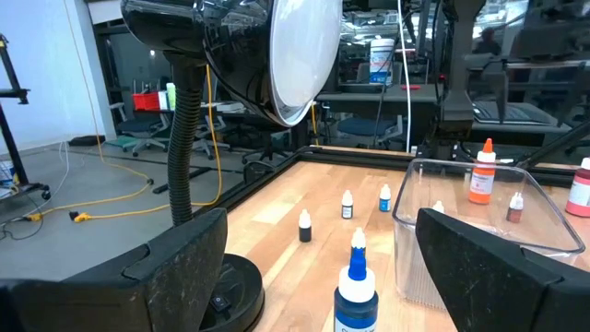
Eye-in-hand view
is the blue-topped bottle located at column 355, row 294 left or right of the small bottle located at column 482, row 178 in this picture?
left
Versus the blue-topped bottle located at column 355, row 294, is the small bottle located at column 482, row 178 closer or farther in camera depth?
farther
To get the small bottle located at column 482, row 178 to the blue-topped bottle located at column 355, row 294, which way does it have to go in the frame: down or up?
down
